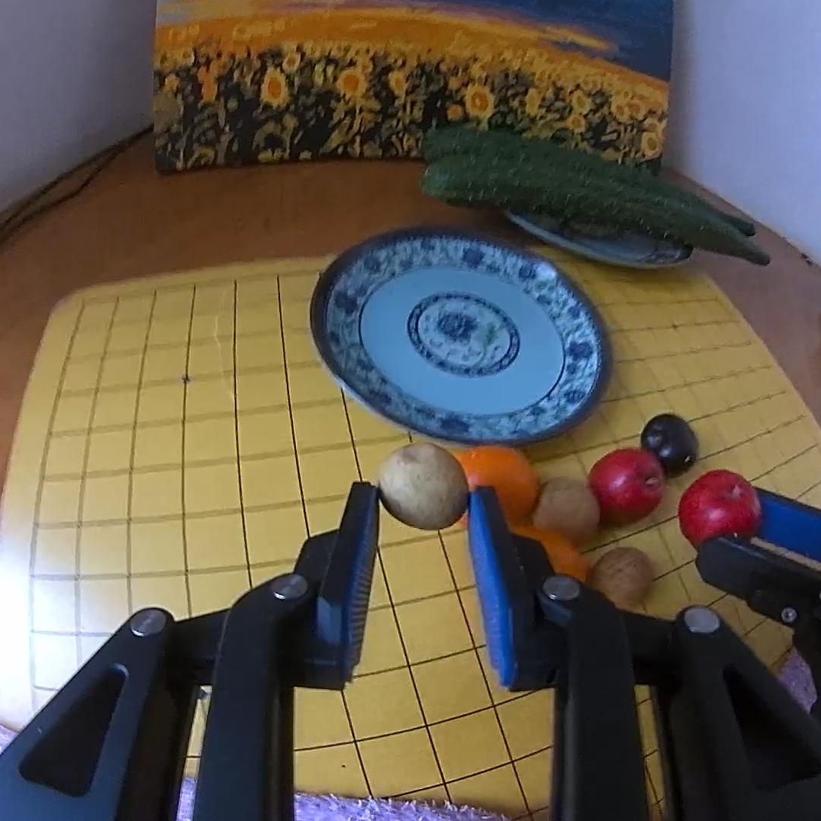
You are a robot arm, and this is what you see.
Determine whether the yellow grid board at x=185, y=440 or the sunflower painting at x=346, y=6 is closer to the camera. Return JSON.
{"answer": "yellow grid board"}
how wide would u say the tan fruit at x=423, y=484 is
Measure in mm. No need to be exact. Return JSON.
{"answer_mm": 23}
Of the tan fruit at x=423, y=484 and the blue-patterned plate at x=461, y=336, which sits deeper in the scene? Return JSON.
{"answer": "blue-patterned plate"}
